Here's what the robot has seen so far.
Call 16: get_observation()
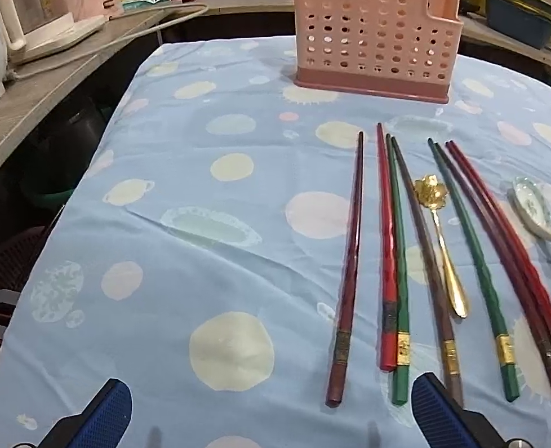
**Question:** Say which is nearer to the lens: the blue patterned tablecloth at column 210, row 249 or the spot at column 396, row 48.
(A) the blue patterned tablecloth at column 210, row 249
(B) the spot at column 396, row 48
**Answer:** (A) the blue patterned tablecloth at column 210, row 249

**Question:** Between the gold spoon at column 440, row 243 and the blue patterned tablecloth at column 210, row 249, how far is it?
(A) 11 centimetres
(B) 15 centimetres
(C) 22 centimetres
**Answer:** (B) 15 centimetres

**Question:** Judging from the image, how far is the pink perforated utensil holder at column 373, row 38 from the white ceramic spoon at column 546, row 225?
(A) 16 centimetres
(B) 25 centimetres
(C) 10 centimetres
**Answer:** (B) 25 centimetres

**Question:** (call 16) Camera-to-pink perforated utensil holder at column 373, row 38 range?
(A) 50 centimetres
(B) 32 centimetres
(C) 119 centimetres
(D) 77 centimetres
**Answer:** (B) 32 centimetres

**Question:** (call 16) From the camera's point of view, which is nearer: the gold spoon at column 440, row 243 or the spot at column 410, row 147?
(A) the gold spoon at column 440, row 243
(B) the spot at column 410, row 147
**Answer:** (A) the gold spoon at column 440, row 243

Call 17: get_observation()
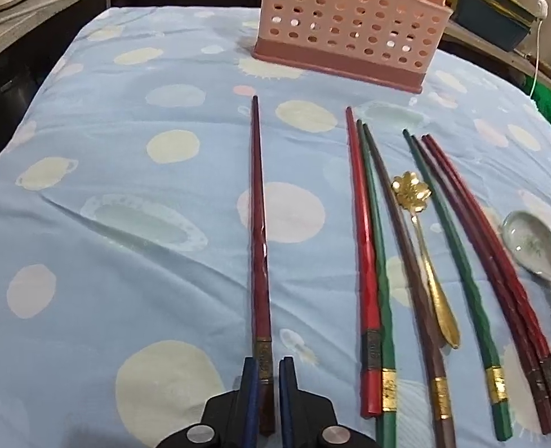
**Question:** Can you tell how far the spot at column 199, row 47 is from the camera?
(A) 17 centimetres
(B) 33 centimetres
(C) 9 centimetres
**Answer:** (B) 33 centimetres

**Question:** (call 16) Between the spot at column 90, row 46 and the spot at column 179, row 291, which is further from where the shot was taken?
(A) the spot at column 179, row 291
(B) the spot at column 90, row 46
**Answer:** (B) the spot at column 90, row 46

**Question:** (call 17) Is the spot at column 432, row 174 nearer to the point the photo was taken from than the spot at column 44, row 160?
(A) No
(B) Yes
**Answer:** (A) No

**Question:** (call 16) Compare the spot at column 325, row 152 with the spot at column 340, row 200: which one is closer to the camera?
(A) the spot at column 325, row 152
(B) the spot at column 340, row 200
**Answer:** (B) the spot at column 340, row 200

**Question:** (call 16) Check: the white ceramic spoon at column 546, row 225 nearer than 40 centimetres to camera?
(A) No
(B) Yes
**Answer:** (B) Yes

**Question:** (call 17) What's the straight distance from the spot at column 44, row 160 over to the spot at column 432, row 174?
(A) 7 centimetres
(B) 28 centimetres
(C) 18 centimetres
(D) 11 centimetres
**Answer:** (B) 28 centimetres

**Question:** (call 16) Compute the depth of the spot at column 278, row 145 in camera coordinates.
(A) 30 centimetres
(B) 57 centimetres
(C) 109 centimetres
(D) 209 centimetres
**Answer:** (A) 30 centimetres

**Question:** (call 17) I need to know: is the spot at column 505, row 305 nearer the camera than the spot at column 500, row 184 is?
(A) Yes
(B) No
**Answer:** (A) Yes

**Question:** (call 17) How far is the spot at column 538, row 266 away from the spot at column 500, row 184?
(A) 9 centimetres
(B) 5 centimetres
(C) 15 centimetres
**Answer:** (A) 9 centimetres

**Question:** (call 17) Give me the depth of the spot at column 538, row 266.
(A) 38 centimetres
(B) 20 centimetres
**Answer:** (B) 20 centimetres

